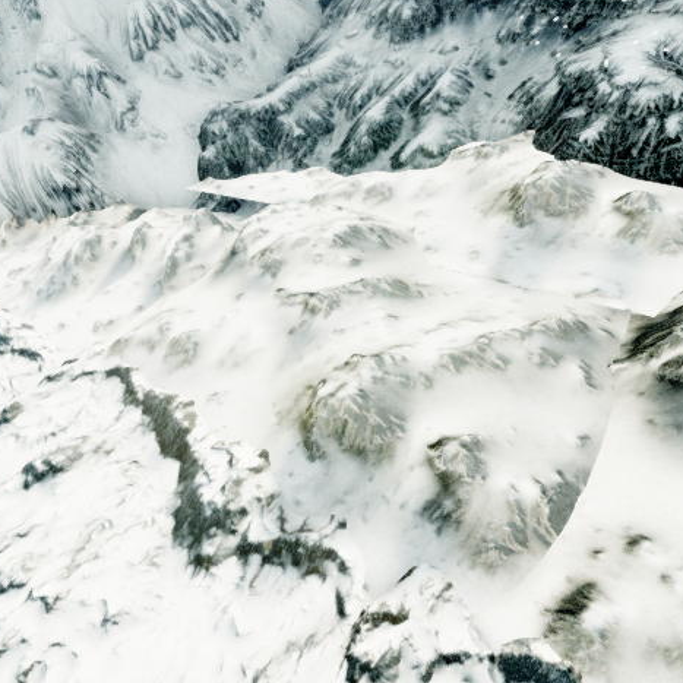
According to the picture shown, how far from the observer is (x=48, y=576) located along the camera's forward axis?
456 centimetres

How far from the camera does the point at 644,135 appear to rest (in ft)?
24.4

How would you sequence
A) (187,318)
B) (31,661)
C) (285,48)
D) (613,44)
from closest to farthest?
(31,661) < (187,318) < (613,44) < (285,48)

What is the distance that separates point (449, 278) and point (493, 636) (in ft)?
15.9

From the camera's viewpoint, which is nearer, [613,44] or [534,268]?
[534,268]

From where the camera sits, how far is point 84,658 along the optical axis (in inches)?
157

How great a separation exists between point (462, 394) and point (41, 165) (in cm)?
1248

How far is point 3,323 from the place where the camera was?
349 inches

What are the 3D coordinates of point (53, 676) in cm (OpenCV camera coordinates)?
(-252, 293, 393)

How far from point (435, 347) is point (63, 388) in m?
5.75

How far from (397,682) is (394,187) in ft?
27.0

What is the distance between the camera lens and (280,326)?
22.3 feet

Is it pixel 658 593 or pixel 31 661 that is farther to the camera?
pixel 31 661

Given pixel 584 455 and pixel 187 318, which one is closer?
pixel 584 455

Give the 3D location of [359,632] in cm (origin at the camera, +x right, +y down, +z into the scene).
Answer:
(14, 239, 377)

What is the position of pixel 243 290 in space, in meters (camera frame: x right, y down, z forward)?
(-1.67, -0.85, 7.89)

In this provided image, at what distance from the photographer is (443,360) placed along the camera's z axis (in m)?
5.29

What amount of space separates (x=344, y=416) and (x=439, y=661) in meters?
2.26

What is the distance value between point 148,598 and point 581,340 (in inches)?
213

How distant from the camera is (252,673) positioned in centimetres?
364

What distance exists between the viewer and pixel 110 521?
5.12 metres

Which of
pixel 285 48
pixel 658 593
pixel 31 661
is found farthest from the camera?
pixel 285 48

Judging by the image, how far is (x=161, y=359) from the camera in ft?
23.3
